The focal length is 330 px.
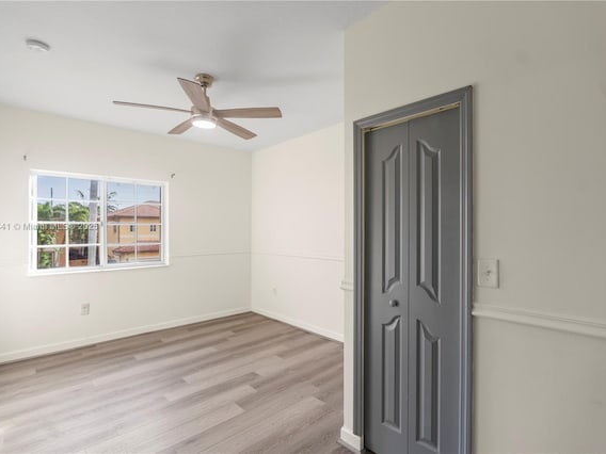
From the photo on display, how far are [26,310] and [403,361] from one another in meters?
3.89

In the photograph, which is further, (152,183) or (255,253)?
(255,253)

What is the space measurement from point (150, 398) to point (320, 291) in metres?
2.27

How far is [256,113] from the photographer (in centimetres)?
260

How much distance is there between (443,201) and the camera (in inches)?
65.2

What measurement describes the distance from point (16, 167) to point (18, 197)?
0.31 meters

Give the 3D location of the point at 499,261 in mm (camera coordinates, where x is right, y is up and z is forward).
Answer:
(870, -153, 1443)

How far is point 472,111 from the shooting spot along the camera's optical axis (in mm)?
1523

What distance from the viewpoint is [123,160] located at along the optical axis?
4.14 metres

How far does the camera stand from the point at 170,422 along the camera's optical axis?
2.36m

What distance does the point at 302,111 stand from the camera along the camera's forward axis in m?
3.57

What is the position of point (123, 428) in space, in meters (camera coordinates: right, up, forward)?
(-1.25, -1.41, 2.28)

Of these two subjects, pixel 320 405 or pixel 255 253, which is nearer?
pixel 320 405

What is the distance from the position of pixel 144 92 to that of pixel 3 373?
300 cm

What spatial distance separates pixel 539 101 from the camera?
4.36 ft

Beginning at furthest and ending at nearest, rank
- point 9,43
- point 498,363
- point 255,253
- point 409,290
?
point 255,253 > point 9,43 > point 409,290 > point 498,363

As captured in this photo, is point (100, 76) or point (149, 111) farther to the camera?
point (149, 111)

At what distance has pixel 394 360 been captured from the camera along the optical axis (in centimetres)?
191

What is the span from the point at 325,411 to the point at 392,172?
1870mm

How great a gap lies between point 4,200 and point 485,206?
434cm

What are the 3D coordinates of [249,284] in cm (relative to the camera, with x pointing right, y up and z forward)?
(-90, -95, 545)

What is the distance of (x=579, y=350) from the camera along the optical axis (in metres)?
1.23

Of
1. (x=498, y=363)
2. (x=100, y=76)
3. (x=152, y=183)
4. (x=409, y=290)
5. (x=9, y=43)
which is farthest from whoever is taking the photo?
(x=152, y=183)
